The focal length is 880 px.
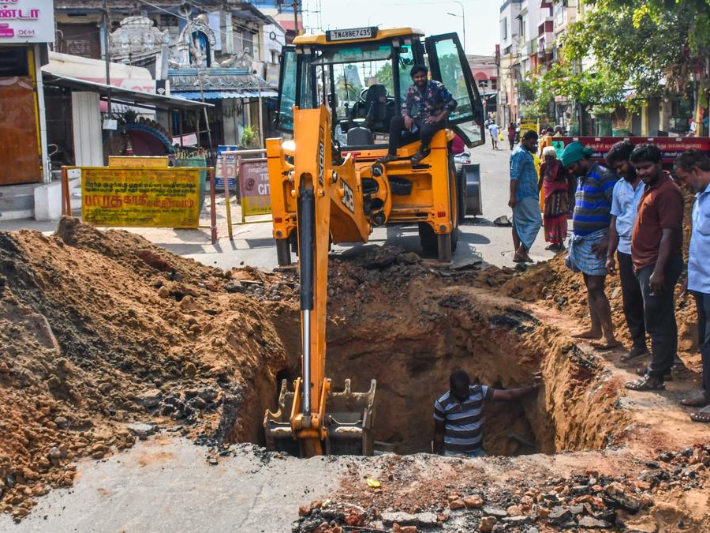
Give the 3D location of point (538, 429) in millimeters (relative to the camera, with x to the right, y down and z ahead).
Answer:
(1714, 1528, 8317)

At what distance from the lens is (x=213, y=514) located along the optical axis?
4.89 m

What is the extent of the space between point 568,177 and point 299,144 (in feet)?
20.0

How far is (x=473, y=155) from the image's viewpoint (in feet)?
138

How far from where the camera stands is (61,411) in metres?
6.02

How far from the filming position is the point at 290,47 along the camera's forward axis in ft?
39.1

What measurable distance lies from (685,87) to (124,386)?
953 inches

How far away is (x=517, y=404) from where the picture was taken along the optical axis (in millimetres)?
9010

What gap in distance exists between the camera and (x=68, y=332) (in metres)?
6.99

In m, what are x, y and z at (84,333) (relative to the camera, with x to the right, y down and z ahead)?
(-2.21, 0.55, 7.12)

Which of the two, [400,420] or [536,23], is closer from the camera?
[400,420]

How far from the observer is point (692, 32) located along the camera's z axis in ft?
43.5

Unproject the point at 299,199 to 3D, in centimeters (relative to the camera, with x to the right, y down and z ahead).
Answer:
(-42, -50, 662)

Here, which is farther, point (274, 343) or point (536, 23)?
point (536, 23)

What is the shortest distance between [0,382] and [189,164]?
1720 cm

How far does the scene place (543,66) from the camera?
172ft

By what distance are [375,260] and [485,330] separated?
2.06 meters

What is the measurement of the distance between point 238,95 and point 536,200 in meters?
21.8

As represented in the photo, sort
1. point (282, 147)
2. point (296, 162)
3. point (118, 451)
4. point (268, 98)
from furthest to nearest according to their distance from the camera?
point (268, 98)
point (282, 147)
point (296, 162)
point (118, 451)

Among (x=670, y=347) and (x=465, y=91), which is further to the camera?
(x=465, y=91)

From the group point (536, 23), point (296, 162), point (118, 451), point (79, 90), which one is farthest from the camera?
point (536, 23)

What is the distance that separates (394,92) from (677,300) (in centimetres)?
516

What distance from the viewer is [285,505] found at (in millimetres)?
4958
